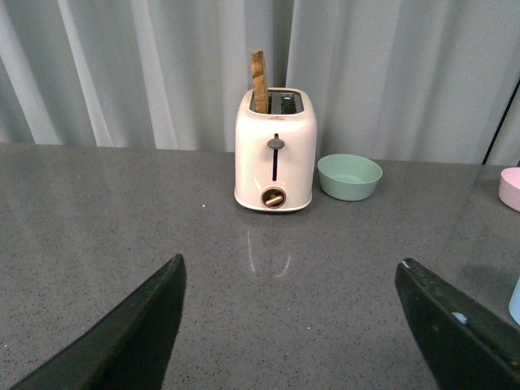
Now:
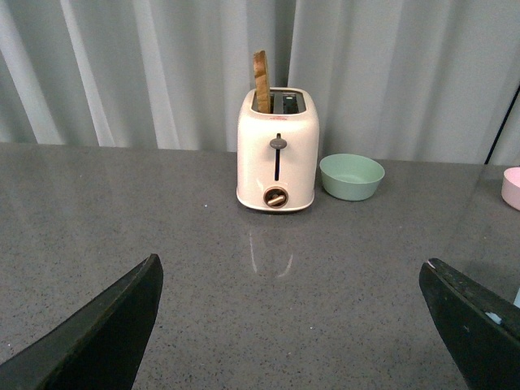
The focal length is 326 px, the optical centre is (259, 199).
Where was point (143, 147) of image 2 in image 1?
[141, 147]
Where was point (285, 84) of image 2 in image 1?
[283, 85]
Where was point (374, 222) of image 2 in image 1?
[371, 222]
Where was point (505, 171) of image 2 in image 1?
[502, 172]
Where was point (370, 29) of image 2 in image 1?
[367, 30]
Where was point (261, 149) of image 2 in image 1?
[258, 150]
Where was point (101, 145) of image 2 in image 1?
[99, 145]
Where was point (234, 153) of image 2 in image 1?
[232, 153]
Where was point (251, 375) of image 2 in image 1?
[248, 375]
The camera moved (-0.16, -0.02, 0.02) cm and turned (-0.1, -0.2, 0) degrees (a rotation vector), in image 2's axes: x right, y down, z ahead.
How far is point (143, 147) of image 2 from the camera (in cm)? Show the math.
Match in image 1: (141, 147)
Lens distortion: small
Without the rotation = (141, 147) rotated by (0.1, 0.2, 0) degrees = (142, 146)
Parallax in x = 142 − 143 = -1 px, too small to triangulate
Depth by eye ≈ 80.5 cm
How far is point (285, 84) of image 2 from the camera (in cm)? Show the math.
Match in image 1: (283, 85)
Lens distortion: small
Without the rotation = (283, 85) rotated by (0.1, 0.2, 0) degrees = (284, 84)
Parallax in x = 284 − 285 = -1 px, too small to triangulate
Depth by eye ≈ 68.5 cm
